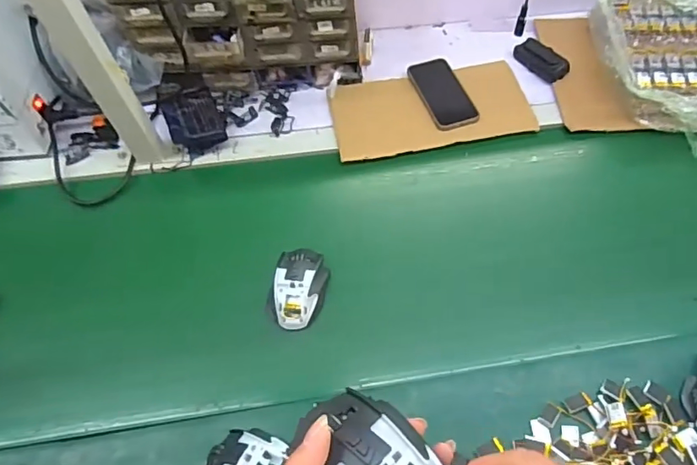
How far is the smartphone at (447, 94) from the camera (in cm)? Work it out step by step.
Edge pixels: (423, 62), (462, 126)
Actual span parallel to the image plane ≈ 13.0 cm
Span in pixels = √((462 − 423)² + (126 − 62)²) = 75 px
Focal length ≈ 500 px
Distance from the camera = focal length × actual span / span in pixels = 500 × 13.0 / 75 = 86.7 cm
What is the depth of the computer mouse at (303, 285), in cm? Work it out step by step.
Edge pixels: (309, 249), (289, 331)
Actual span parallel to the image plane ≈ 11.5 cm
Span in pixels = √((309 − 289)² + (331 − 249)²) = 84 px
Distance from the camera = focal length × actual span / span in pixels = 500 × 11.5 / 84 = 68.5 cm
